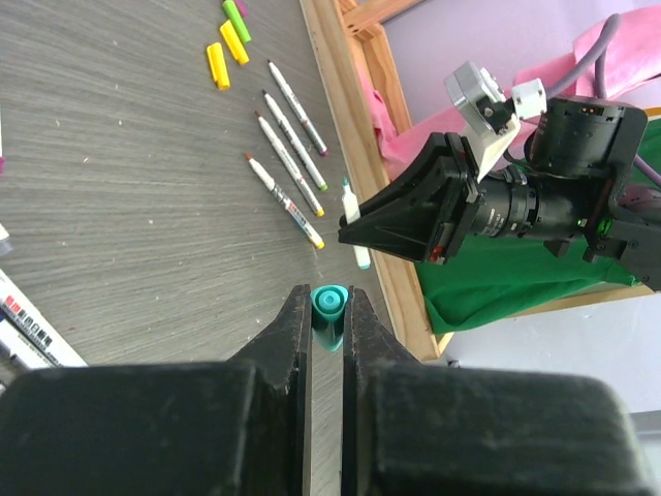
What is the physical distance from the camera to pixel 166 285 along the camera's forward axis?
0.905 ft

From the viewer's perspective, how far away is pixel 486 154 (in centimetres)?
29.4

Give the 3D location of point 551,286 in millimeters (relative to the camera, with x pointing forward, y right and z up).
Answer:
(495, 271, -46)

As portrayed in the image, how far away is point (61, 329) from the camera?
0.695 ft

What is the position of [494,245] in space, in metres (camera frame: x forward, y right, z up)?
(0.543, 0.219, 0.005)

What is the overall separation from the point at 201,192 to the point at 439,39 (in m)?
0.672

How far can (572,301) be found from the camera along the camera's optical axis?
55.2 cm

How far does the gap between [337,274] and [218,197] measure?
0.630ft

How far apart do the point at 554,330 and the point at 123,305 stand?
2.466 feet

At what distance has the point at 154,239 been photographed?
27.6cm

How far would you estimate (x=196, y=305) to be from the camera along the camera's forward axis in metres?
0.294

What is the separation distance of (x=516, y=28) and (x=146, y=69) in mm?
694

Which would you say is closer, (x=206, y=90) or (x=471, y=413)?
(x=471, y=413)

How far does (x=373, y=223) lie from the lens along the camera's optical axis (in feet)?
1.149

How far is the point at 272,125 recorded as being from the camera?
43.9 centimetres

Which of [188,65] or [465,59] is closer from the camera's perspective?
[188,65]

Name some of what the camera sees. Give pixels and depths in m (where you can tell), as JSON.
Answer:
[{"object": "loose yellow cap", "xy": [217, 64], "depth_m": 0.370}, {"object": "small teal plastic cap", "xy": [328, 318]}, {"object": "lime-green cap", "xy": [235, 19], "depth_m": 0.413}]
